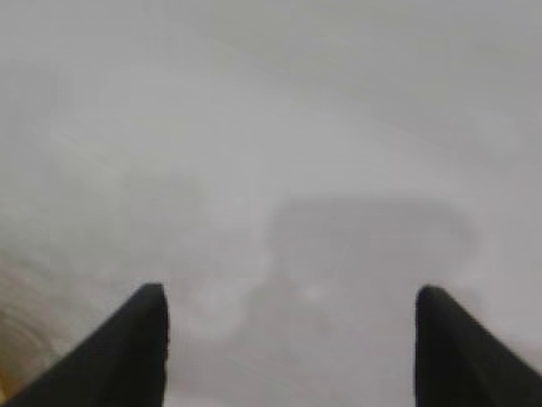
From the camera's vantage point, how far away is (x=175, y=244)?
0.28 metres

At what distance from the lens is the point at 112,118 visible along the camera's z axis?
30.9 centimetres

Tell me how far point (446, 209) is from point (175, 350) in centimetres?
12.8

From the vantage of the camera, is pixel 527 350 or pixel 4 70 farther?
pixel 4 70

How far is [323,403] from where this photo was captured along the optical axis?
26.1 centimetres

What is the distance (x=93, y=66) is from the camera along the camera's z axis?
0.32m

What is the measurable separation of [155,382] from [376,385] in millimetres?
164

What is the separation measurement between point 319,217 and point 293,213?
0.01m

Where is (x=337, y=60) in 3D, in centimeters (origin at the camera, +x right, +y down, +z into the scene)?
(3.2, -7.0, 30.8)

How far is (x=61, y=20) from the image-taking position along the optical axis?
0.33 metres

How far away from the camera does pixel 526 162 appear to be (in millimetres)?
286

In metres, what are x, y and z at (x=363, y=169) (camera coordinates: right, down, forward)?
(0.041, -0.015, 0.281)

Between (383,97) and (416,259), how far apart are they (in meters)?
0.08

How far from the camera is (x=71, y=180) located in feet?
0.98

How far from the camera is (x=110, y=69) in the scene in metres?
0.32

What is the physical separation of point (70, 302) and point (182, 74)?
0.12 metres

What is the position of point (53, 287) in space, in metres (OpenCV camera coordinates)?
(-0.095, 0.036, 0.288)

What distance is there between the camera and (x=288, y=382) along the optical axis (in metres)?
0.26

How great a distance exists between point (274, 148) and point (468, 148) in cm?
8.9

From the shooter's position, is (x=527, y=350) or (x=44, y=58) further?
(x=44, y=58)
